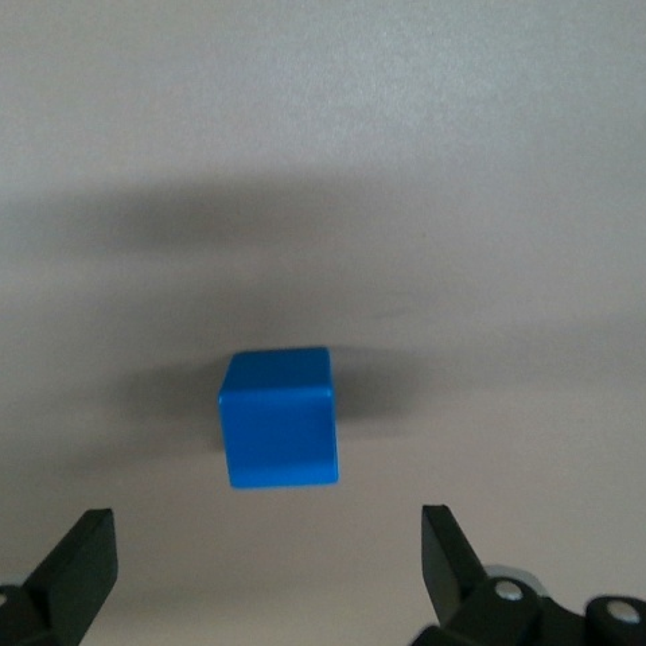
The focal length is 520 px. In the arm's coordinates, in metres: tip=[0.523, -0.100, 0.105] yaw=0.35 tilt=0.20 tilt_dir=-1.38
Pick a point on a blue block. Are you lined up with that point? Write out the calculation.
Blue block: pixel (280, 419)
Spot straight below the gripper: (281, 420)
Error right in the picture ≈ -0.001 m
Error up in the picture ≈ 0.001 m
Picture right, in the arm's axes = (cos(yaw), sin(yaw)) = (cos(0.35), sin(0.35)) = (0.939, 0.343)
Picture up, in the arm's axes = (-sin(yaw), cos(yaw)) = (-0.343, 0.939)
Move = error right * picture right + error up * picture up = -0.001 * (0.939, 0.343) + 0.001 * (-0.343, 0.939) = (-0.001, 0.001) m
New position = tip + move = (0.523, -0.100) + (-0.001, 0.001) = (0.522, -0.099) m
Distance to move = sqrt((-0.001)^2 + 0.001^2) = 0.001 m
Lined up (within 0.02 m)? 0.001 < 0.02, so yes
